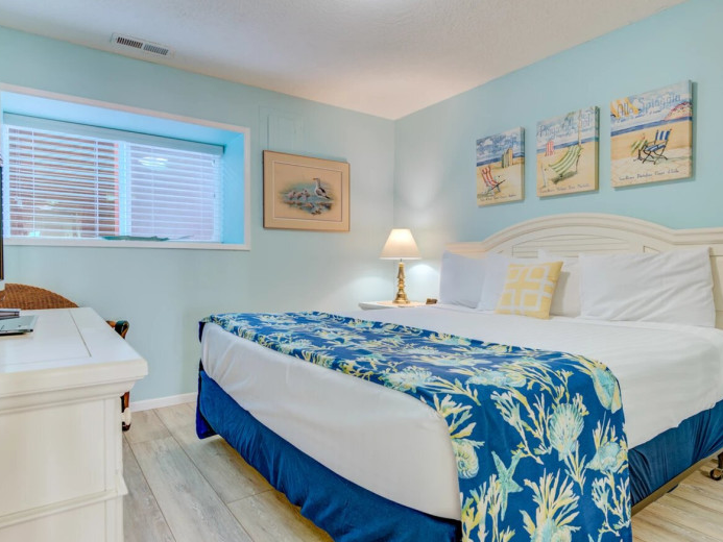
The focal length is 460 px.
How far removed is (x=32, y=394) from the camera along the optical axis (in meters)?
0.65

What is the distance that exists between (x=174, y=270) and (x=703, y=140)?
11.5ft

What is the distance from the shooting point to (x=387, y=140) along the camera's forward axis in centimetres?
462

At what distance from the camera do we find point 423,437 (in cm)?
110

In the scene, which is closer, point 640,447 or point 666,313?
point 640,447

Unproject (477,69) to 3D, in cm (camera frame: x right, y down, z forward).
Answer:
(87, -151, 340)

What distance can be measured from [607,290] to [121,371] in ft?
8.10

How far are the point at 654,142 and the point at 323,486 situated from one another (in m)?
2.57

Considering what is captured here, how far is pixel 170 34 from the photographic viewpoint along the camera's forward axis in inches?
116

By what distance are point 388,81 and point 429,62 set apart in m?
0.46

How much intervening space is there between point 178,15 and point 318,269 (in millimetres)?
2196

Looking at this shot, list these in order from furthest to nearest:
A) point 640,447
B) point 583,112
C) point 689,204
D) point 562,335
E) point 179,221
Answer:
point 179,221 > point 583,112 > point 689,204 > point 562,335 > point 640,447

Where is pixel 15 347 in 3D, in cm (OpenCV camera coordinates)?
(-64, 14, 87)

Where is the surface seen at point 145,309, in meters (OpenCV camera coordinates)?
(-1.56, 0.28, 3.37)

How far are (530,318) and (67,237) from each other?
3.27 metres

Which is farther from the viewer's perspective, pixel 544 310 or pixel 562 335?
pixel 544 310

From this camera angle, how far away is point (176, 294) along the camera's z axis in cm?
350

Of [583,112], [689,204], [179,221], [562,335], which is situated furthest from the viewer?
[179,221]

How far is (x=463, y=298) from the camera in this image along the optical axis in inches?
127

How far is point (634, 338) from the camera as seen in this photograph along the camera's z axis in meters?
1.91

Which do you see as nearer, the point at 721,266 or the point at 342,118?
the point at 721,266

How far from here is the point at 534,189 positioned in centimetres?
330

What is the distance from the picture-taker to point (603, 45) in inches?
113
